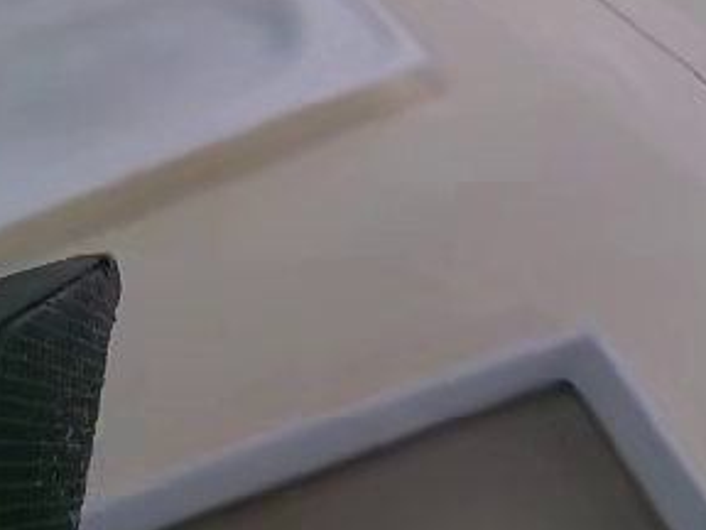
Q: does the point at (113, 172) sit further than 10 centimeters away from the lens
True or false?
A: True.
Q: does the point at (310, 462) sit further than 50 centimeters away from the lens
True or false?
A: False.
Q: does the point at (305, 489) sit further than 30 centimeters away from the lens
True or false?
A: False.
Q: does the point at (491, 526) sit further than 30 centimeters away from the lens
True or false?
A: False.
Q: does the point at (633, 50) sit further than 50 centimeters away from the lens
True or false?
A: False.
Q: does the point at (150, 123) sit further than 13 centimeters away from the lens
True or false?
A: True.
